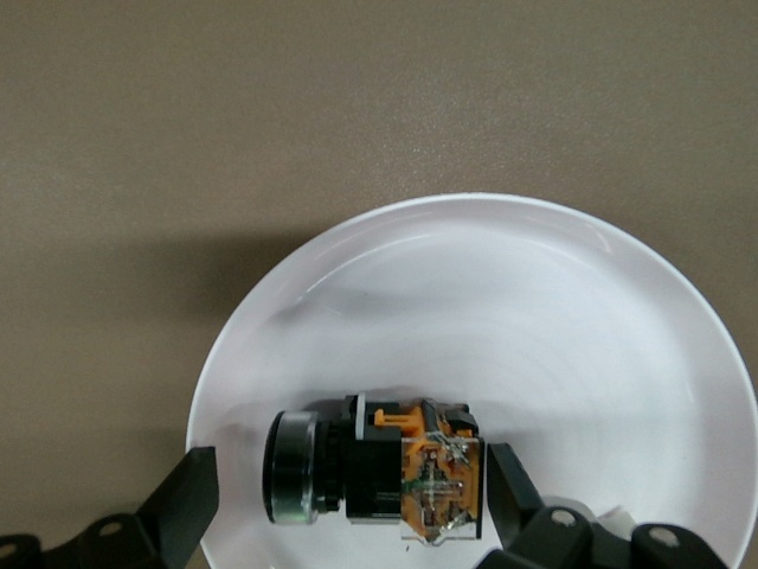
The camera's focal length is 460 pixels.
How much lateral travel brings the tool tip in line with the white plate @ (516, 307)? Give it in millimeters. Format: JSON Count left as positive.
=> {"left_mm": -56}
